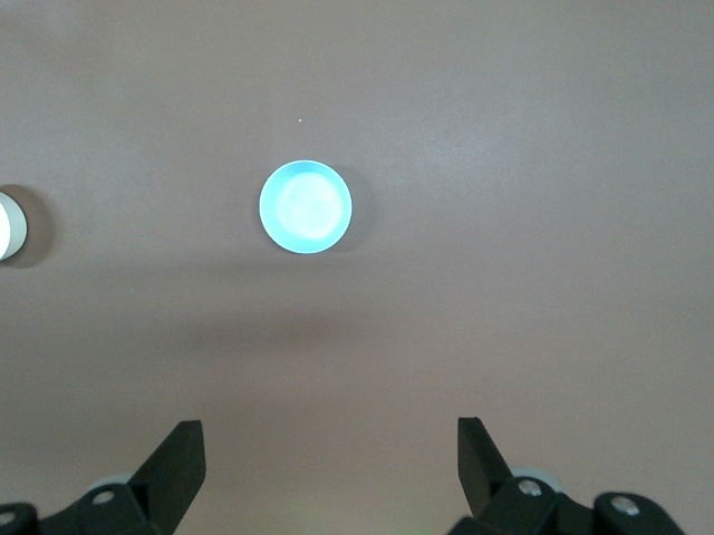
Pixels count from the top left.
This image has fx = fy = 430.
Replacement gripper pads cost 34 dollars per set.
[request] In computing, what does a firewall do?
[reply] A firewall monitors network traffic and blocks or allows it according to security rules.
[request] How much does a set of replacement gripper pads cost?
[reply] A set of replacement gripper pads costs 34 dollars.
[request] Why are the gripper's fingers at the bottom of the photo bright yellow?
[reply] They aren't yellow; the gripper's fingers are black.
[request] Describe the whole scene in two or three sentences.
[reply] A plain, greyish surface fills the view, with a round light-blue object resting near the upper middle. A white rounded object is cut off at the left edge. Two dark gripper fingers reach in from the bottom corners.
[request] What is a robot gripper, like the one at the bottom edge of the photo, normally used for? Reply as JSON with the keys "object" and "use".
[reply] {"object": "robot gripper", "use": "grasping and holding objects"}
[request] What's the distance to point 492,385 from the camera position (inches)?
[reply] 24.9
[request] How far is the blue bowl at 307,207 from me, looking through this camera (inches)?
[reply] 23.5
